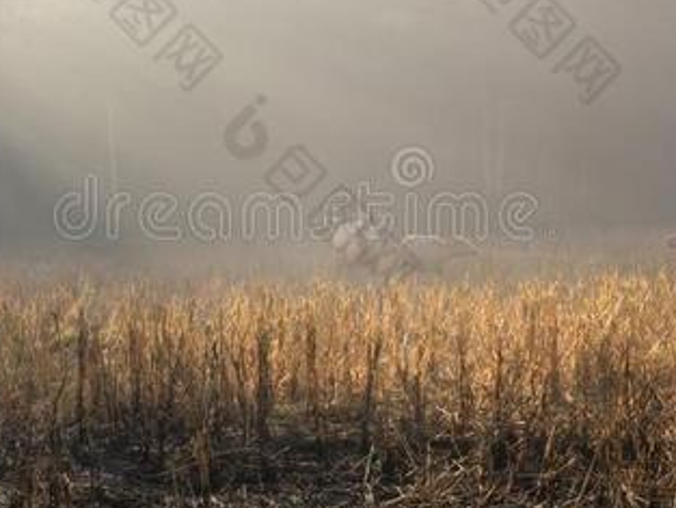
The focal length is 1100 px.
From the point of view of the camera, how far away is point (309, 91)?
27098mm

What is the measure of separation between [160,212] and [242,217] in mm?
1999

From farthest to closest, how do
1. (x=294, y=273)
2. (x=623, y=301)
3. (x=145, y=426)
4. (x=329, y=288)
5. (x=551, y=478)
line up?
(x=294, y=273), (x=329, y=288), (x=623, y=301), (x=145, y=426), (x=551, y=478)

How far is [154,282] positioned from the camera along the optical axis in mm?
13452

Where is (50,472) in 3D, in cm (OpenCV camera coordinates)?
(-144, 109, 556)

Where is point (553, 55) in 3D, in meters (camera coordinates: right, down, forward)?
(5.64, -5.19, 28.49)

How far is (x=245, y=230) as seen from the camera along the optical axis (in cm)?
2364

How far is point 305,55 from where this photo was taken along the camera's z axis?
27.1m

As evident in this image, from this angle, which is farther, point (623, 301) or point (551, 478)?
point (623, 301)

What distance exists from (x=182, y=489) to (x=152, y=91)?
2171cm

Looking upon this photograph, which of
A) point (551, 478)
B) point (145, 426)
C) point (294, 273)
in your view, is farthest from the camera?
point (294, 273)

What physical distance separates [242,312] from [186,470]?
250 centimetres

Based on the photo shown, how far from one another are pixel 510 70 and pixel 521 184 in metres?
3.04

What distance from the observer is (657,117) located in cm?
2960

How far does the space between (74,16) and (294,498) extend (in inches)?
928

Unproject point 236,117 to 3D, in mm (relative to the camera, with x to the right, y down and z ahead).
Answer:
(-2440, -3270, 26141)

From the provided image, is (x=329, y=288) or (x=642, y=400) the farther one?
(x=329, y=288)

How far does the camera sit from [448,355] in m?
7.56

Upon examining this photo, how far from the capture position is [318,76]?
27.1 meters

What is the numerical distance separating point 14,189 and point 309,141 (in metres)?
7.15

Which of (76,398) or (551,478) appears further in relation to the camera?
(76,398)

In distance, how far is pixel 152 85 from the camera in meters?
26.2

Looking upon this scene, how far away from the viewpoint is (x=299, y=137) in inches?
1059
